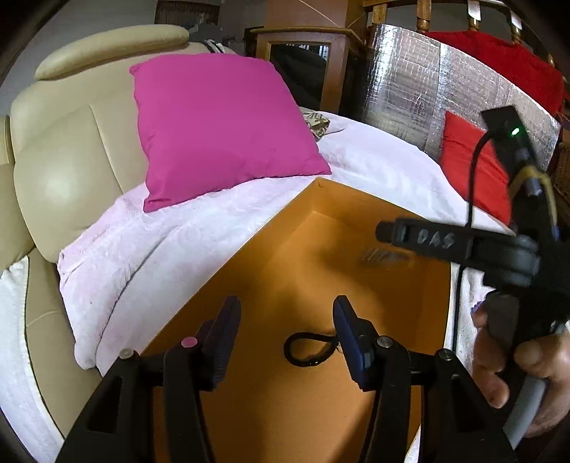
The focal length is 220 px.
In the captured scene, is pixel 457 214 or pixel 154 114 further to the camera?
pixel 457 214

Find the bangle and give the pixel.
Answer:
(383, 256)

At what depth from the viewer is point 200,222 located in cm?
30.7

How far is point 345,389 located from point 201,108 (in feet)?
1.457

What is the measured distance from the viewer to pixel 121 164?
31.3 centimetres

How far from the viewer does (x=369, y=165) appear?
508mm

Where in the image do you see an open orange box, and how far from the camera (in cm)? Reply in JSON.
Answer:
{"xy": [320, 199], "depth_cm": 31.2}

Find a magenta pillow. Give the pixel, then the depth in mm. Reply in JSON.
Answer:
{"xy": [221, 124], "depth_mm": 328}

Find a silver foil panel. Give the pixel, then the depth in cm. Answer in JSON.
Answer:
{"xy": [402, 106], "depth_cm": 73.3}

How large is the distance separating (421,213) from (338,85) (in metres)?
0.627

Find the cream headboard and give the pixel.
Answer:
[64,150]

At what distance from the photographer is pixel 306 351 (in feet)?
0.597

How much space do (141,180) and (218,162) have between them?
171 mm

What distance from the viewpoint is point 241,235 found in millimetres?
297

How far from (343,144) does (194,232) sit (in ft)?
1.481

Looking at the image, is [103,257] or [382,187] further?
[382,187]

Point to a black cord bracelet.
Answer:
(307,350)

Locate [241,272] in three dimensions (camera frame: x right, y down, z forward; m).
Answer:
(-0.043, 0.027, 0.209)

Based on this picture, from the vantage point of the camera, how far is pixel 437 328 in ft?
0.498

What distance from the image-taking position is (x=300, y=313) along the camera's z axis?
0.212m

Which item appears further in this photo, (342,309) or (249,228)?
(249,228)

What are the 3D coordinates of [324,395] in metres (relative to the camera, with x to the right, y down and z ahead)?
(0.033, 0.129, 0.153)

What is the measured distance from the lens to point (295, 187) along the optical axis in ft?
1.319
